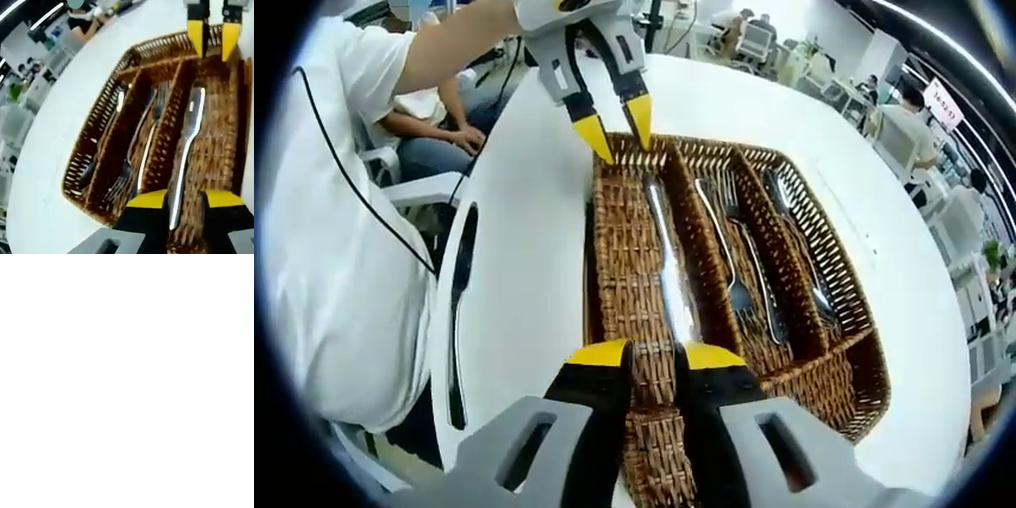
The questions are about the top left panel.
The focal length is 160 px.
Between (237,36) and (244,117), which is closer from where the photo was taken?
(237,36)

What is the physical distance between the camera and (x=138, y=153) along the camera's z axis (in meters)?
0.239

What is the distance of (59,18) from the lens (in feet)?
9.219

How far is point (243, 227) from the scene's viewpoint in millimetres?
52

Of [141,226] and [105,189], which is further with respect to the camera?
[105,189]

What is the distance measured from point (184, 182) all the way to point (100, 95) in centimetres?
22.8

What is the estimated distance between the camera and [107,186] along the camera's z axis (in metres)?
0.231

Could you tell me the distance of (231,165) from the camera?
11.3 centimetres

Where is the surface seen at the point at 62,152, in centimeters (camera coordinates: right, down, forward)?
(-17.9, 6.6, 41.7)

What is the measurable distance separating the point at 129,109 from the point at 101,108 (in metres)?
0.080

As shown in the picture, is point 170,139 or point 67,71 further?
point 67,71

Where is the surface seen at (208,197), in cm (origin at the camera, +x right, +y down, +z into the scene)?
(4.8, 4.6, 8.7)

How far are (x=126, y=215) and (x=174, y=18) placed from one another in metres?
0.577

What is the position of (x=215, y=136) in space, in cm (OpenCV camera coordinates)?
(10.5, 1.2, 17.7)

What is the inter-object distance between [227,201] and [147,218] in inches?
1.90

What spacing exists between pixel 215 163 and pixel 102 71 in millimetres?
457

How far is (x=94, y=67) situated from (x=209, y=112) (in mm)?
512

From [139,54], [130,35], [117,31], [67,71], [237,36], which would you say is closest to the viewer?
[237,36]

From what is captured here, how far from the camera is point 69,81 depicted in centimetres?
72.0

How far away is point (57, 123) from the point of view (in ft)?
1.788

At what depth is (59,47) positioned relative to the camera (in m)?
2.309

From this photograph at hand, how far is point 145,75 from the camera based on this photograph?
0.948 ft

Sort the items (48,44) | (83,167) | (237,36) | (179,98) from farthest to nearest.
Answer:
1. (48,44)
2. (83,167)
3. (179,98)
4. (237,36)
